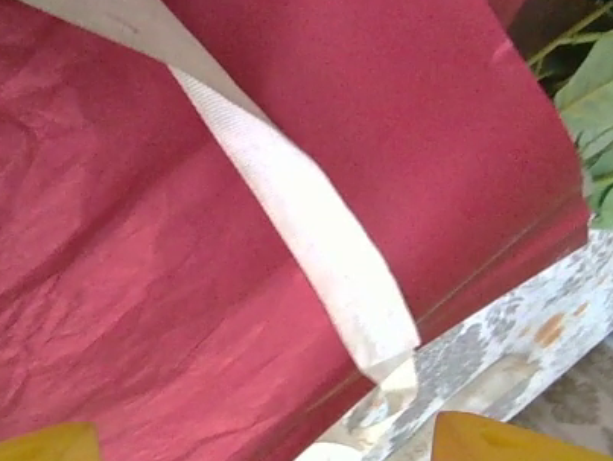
Q1. Which one's nearer, the paper located at (63, 259) or the spot at (274, 419)? Answer in a sentence.
A1. The paper located at (63, 259) and the spot at (274, 419) differ in depth, and the closer of them is the paper located at (63, 259).

Q2. Compute the depth of the spot at (180, 2) in camera coordinates. Report lengths in inches. Answer in a sentence.
A2. Judging by eye, the spot at (180, 2) is 5.0 in from the camera.

Q3. Taking depth into account, what's the distance between the spot at (274, 419) and the paper located at (63, 259) (inches)? Answer in a sentence.
A3. In the real scene, the spot at (274, 419) and the paper located at (63, 259) are separated by 4.9 in, point to point.

Q4. Tell me the distance from the viewpoint to the spot at (148, 317). Report lengths in inches. Answer in a sentence.
A4. The spot at (148, 317) lies at roughly 6.8 in from the camera.

Q5. Work out how far the spot at (254, 384) is from the camera's viewpoint. Report lengths in inches. Answer in a sentence.
A5. The spot at (254, 384) has a depth from the camera of 8.6 in.

Q6. The spot at (289, 134) — depth (inches)? Tell me briefly.
A6. The depth of the spot at (289, 134) is 6.3 in.

